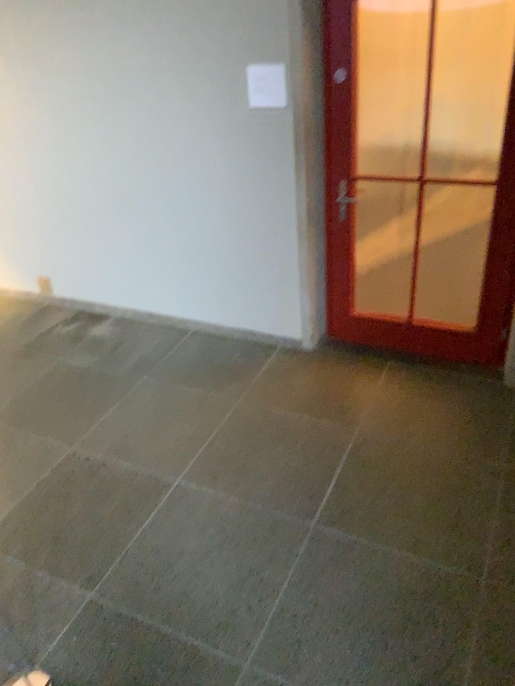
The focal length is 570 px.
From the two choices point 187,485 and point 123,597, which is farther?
point 187,485

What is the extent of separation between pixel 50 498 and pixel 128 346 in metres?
1.39

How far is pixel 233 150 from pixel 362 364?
1513 mm

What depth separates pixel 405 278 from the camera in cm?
347

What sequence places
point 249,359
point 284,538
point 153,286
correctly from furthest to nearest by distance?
point 153,286, point 249,359, point 284,538

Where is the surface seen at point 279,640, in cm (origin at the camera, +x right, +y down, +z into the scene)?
(8, 112, 210)

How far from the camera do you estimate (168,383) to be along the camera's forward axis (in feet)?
11.7

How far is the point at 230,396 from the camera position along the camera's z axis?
3.40 meters

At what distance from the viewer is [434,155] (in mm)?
2994

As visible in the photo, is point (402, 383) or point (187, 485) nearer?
point (187, 485)

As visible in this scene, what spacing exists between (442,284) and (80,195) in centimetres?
250

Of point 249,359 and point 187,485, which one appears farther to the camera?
point 249,359

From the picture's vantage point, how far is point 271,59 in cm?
294

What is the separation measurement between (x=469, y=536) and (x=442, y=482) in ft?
1.01

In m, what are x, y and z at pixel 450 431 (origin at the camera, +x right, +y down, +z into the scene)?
(1.02, 0.50, 2.99)

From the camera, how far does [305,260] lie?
3426mm

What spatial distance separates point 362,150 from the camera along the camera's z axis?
3.16 metres

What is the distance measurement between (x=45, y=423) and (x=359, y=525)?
1.88 metres

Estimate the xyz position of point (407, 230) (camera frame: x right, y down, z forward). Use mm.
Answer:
(871, -605, 3291)

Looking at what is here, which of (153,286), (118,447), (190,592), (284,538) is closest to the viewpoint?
(190,592)

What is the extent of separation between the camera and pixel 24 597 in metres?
2.37

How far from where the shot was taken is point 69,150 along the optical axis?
384cm

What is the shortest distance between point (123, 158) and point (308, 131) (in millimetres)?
1287
